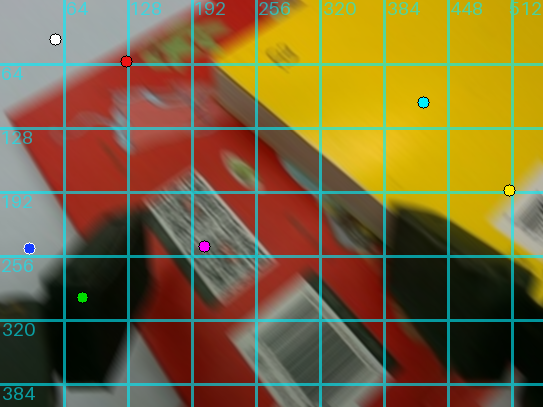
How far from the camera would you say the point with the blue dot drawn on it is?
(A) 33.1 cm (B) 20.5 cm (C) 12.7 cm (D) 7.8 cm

C

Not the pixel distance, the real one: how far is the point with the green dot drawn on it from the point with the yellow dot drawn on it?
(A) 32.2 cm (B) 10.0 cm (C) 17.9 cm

B

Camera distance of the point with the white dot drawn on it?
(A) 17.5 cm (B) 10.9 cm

A

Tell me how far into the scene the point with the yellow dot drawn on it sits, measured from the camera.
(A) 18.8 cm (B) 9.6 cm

B

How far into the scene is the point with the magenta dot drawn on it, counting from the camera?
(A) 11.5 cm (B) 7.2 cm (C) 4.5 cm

A

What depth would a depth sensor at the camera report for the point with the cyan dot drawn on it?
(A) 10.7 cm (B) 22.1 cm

A

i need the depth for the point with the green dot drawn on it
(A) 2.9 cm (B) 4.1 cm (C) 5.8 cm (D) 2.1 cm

C

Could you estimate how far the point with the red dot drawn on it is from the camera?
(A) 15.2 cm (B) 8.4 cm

A

